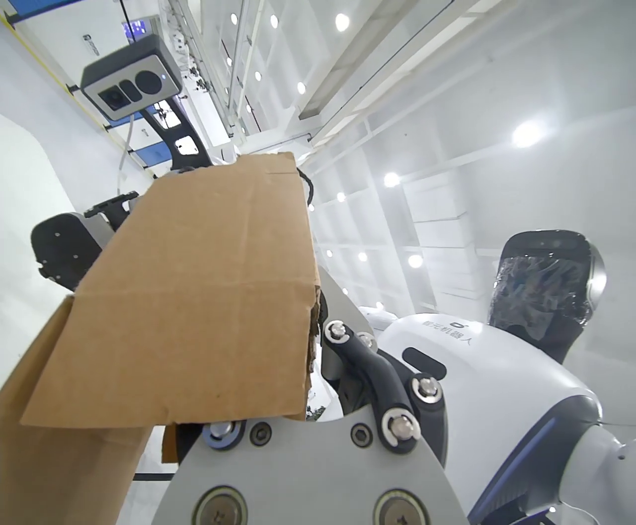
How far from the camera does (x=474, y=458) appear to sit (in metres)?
0.226

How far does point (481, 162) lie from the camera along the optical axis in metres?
4.547

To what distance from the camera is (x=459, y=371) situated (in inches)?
11.00

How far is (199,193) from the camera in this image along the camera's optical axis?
0.336 feet

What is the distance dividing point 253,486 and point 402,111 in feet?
22.219

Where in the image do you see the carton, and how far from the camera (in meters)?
(199,298), 0.069 meters

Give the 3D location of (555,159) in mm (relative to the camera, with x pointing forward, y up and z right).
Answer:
(3637, 1830, 4100)

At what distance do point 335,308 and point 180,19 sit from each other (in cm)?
798.1

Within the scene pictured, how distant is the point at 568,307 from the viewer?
0.360 m

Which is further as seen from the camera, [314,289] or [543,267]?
[543,267]

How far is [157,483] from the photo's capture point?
1.290 m

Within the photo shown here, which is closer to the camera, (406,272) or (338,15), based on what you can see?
(338,15)

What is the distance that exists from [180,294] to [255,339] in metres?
0.027

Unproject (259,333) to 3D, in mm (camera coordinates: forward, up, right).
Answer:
(65, -17, -14)

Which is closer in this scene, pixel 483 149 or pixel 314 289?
pixel 314 289

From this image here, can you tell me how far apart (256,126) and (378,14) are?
4515mm

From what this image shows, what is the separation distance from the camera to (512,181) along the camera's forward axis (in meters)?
4.248

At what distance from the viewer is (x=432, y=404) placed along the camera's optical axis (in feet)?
0.230
